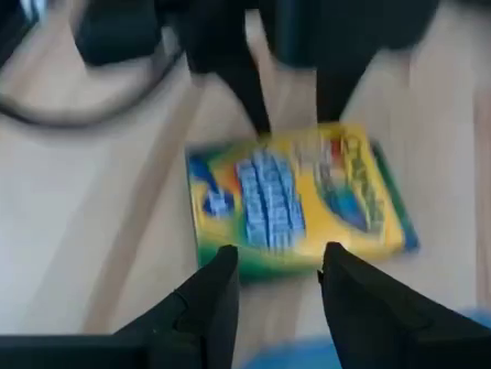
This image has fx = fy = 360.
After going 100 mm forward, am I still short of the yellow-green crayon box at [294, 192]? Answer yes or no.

No

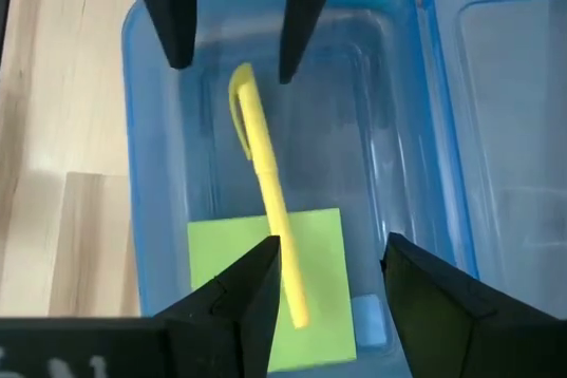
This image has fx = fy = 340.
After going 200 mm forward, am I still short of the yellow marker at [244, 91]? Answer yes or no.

No

